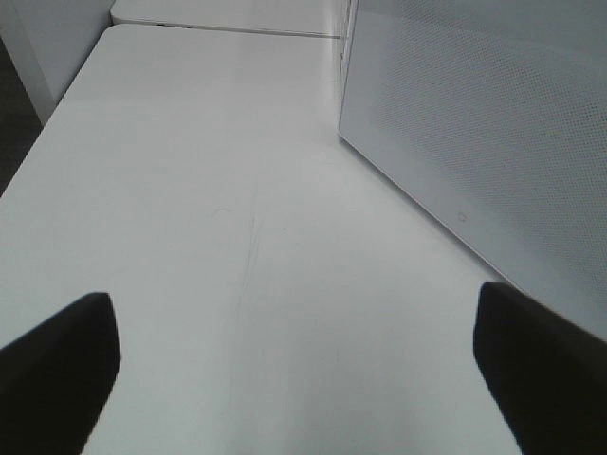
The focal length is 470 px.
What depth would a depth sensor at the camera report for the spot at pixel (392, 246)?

0.453 m

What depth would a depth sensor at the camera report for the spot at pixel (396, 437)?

0.339 m

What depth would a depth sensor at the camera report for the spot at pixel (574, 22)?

0.285 m

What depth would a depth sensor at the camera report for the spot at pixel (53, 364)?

0.092 m

